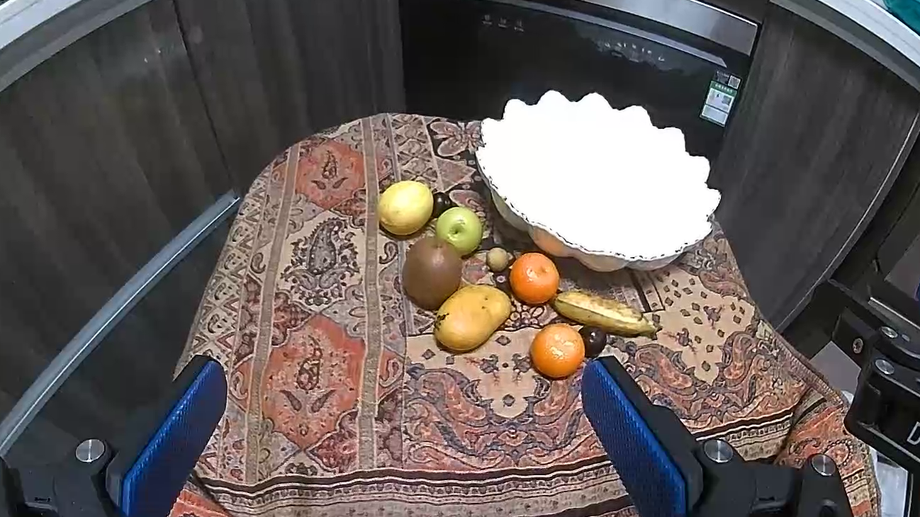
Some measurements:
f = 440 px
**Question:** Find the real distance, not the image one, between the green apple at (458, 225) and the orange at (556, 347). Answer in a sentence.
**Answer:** A string stretched from the green apple at (458, 225) to the orange at (556, 347) would measure 15.3 centimeters.

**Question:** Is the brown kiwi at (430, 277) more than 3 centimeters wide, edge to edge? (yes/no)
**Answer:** Yes.

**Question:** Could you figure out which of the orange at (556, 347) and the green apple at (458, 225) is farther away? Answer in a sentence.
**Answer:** Checking the orange at (556, 347) against the green apple at (458, 225), the farther from the camera turns out to be the green apple.

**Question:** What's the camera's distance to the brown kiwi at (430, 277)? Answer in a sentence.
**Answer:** Seen from the camera, the brown kiwi at (430, 277) lies at a depth of 37.0 centimeters.

